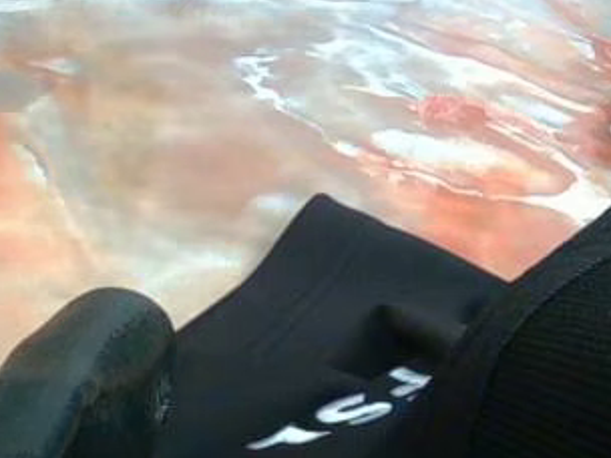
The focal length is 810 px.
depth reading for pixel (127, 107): 340 mm.
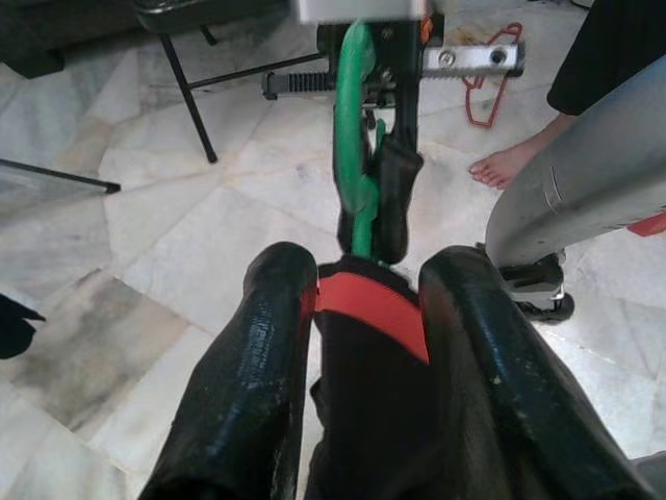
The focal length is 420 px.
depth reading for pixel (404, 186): 190 mm.
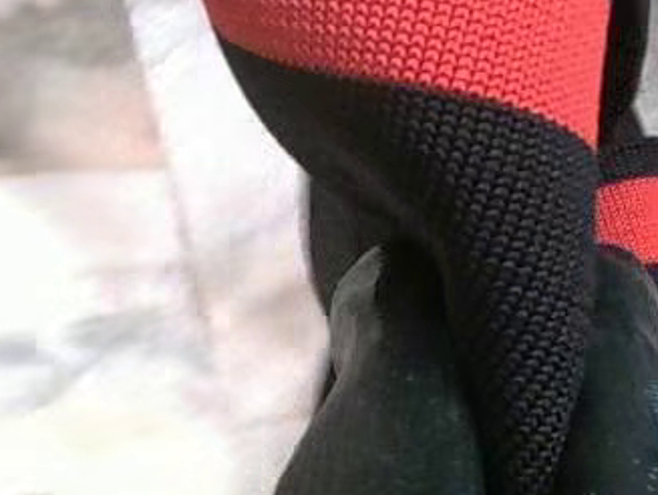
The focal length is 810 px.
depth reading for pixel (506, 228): 60 mm.
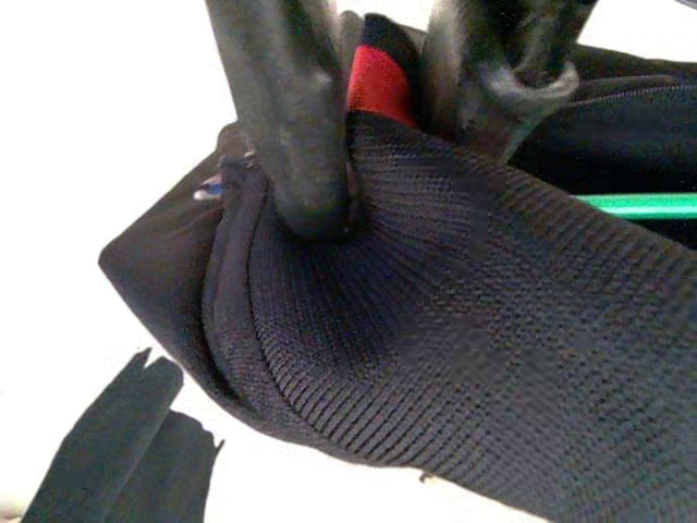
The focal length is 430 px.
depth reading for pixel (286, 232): 72 mm.
